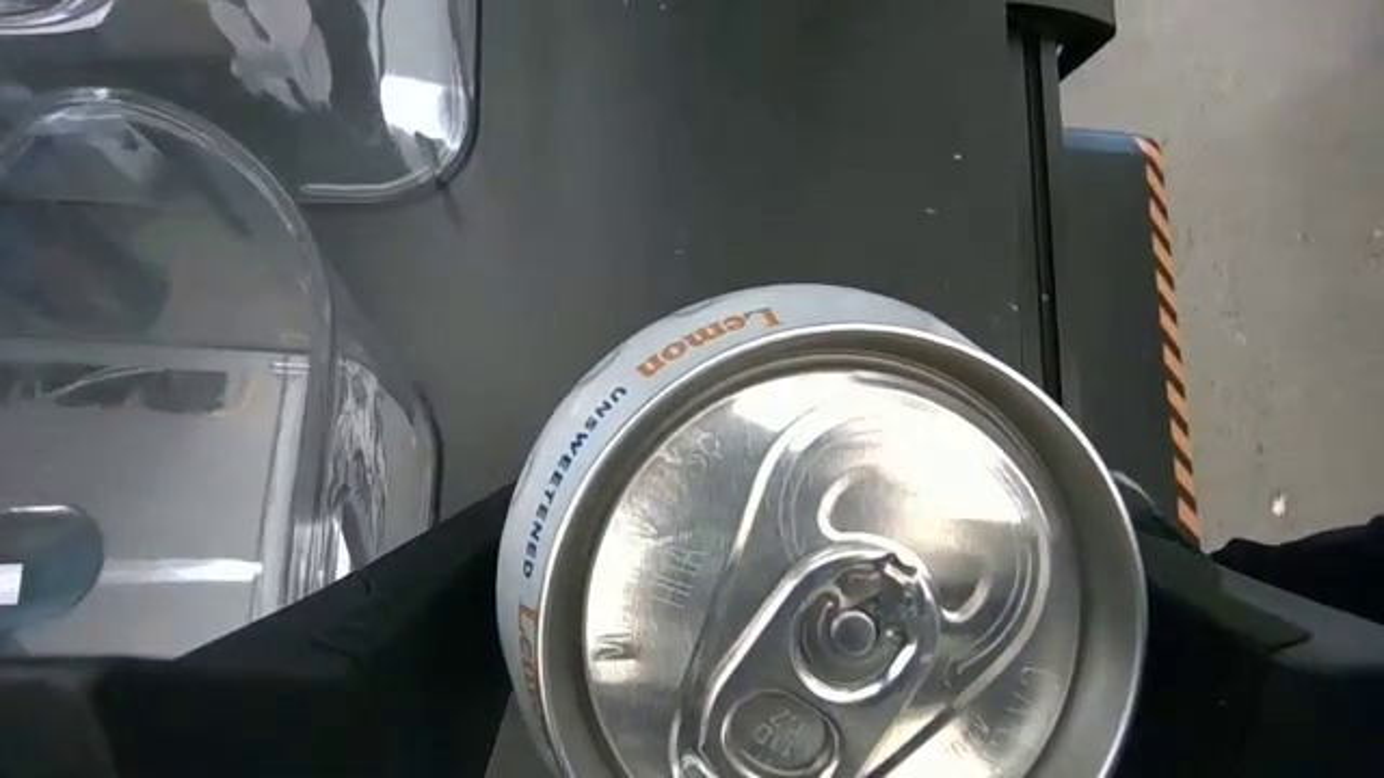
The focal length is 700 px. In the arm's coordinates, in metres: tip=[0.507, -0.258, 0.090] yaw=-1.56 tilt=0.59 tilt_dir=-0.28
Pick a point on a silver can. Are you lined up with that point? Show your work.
Silver can: pixel (818, 593)
Going straight down, the gripper lands at: (762, 517)
Gap right in the picture ≈ -0.007 m, ignoring height (the point only appears right of the landing spot because of the viewpoint)
Gap up in the picture ≈ -0.009 m
Picture right, in the arm's axes = (cos(yaw), sin(yaw)) = (cos(-1.56), sin(-1.56)) = (0.011, -1.000)
Picture up, in the arm's axes = (-sin(yaw), cos(yaw)) = (1.000, 0.011)
Move = gap right · picture right + gap up · picture up = -0.007 · (0.011, -1.000) + (-0.009) · (1.000, 0.011) = (-0.009, 0.007) m
New position = tip + move = (0.507, -0.258) + (-0.009, 0.007) = (0.498, -0.251) m
Length of the move = √((-0.009)² + 0.007²) = 0.011 m
Lined up (within 0.02 m)? 0.011 < 0.02, so yes
